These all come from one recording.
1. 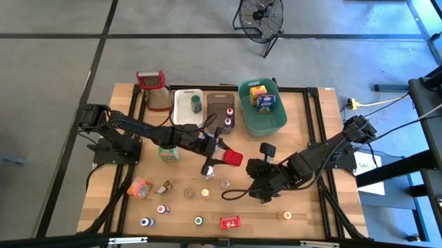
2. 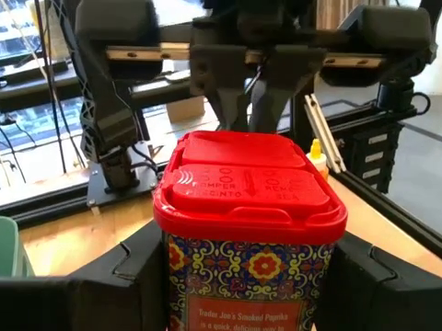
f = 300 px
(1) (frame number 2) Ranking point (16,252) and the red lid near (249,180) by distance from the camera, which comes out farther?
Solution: Point (16,252)
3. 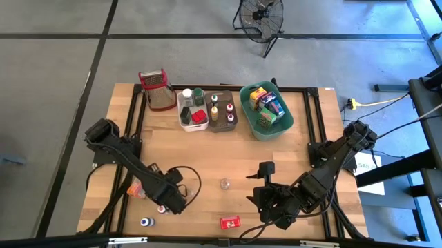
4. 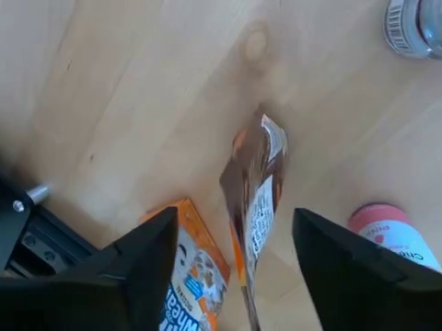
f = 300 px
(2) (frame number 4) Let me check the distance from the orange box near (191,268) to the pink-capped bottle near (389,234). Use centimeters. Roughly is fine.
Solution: 11 centimetres
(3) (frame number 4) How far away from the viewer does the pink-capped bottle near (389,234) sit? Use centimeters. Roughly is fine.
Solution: 16 centimetres
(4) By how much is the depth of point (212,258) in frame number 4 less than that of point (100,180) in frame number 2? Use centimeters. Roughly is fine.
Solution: 34 centimetres
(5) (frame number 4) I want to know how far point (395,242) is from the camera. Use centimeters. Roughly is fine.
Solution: 15 centimetres
